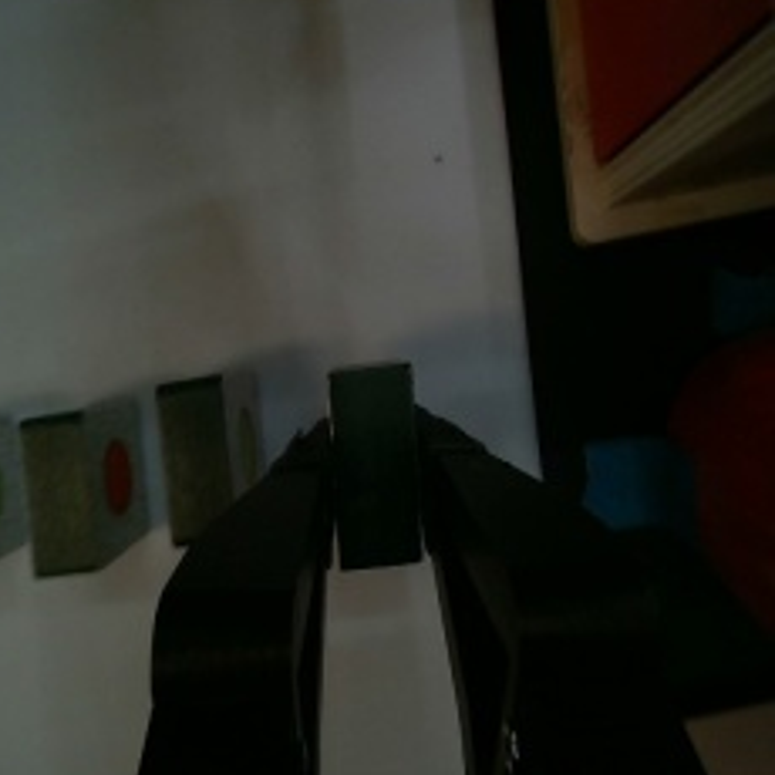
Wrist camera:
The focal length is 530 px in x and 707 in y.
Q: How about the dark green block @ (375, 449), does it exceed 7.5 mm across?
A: Yep.
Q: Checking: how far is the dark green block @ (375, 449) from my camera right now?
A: 11.5 cm or so.
